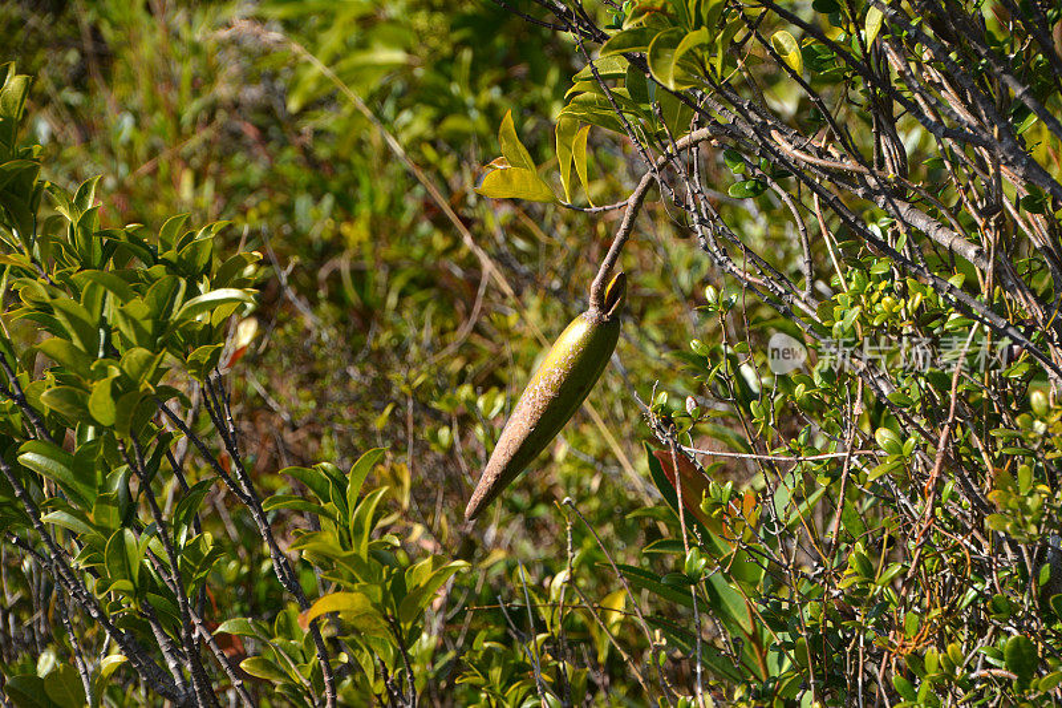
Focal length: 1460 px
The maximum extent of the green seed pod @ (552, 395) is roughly 4.4 in.
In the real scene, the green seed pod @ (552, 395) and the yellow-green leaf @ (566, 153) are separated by 4.1 in, point to point.
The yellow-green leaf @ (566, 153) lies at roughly 23.6 in from the camera.
